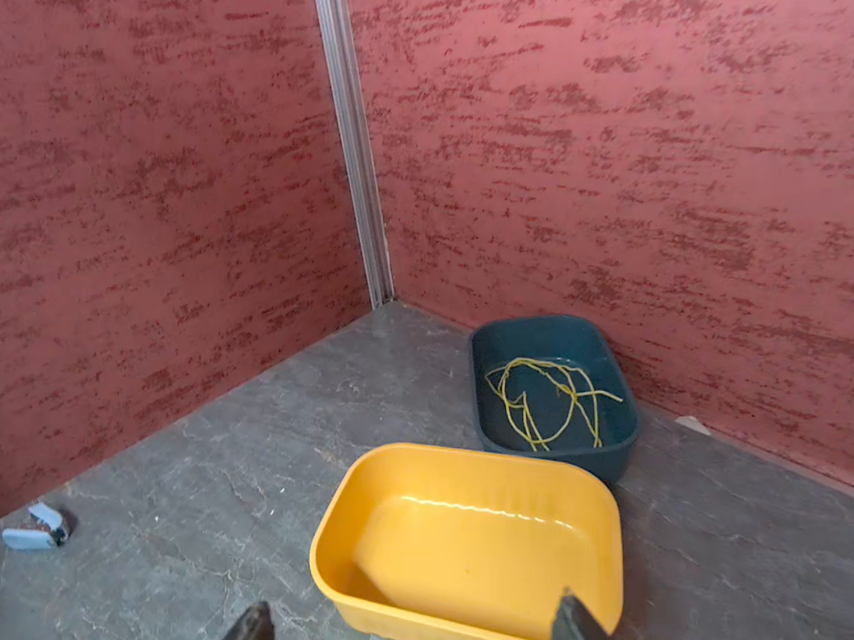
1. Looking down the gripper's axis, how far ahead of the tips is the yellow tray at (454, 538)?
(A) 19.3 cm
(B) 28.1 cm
B
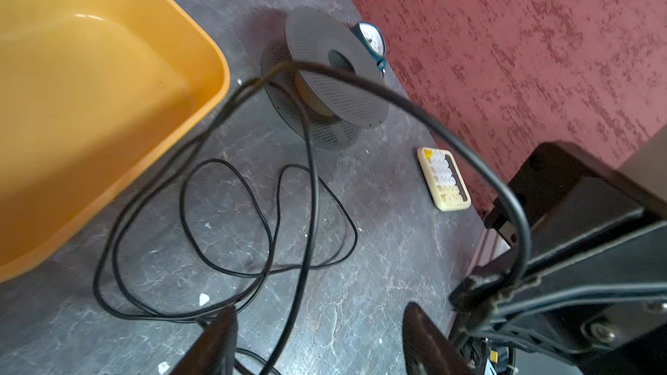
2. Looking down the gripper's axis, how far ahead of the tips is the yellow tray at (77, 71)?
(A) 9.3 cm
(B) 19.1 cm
B
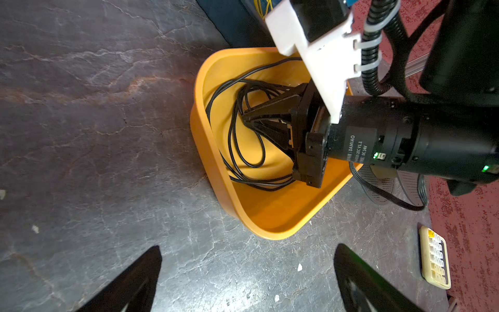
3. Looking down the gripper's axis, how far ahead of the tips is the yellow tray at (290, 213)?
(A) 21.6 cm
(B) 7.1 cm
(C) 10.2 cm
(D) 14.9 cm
B
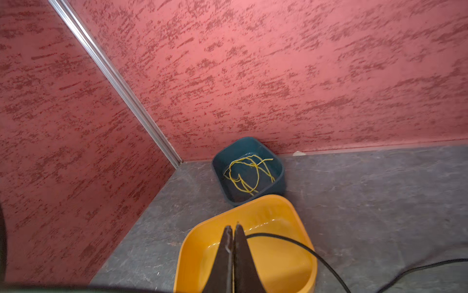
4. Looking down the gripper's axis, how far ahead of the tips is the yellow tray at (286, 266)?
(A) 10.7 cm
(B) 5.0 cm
A
